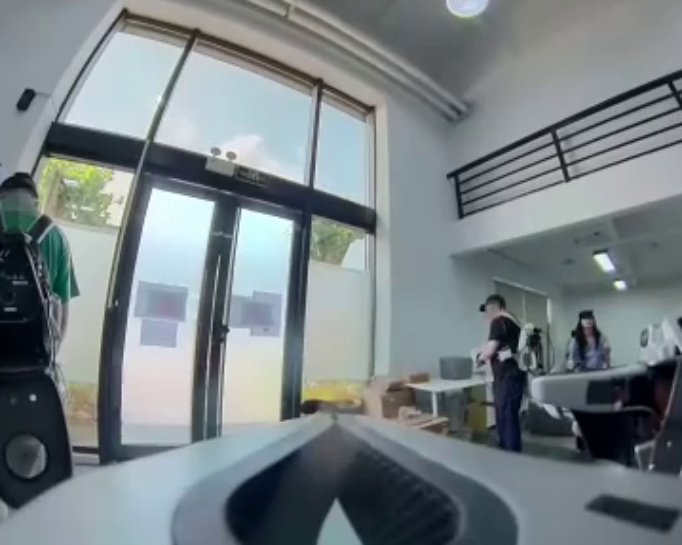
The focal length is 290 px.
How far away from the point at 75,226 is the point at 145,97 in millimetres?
1356

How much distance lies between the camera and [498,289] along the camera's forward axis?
170.59 inches

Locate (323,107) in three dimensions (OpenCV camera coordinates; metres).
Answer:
(-0.203, -2.046, 3.251)

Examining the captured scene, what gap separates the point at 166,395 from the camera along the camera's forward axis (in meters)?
1.875

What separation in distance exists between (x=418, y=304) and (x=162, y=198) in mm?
2737

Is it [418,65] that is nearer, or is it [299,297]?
[299,297]

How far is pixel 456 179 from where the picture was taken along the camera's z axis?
3.799 metres

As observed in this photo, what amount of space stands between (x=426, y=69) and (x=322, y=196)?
2948 millimetres

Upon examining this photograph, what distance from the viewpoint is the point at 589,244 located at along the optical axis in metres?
3.326

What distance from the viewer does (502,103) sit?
3.294m

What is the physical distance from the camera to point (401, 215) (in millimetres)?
3202

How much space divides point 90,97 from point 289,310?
8.878 feet

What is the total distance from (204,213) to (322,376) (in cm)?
184.2

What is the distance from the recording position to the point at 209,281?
222.3 cm

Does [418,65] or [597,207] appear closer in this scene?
[597,207]

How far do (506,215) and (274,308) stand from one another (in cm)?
274.2

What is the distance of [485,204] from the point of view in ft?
11.280

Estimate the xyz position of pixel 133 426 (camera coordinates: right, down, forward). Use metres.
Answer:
(-1.540, 1.148, 1.688)

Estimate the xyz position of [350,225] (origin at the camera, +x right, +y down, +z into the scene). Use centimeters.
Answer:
(10.5, -52.5, 312.2)

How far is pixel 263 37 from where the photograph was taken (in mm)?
2597
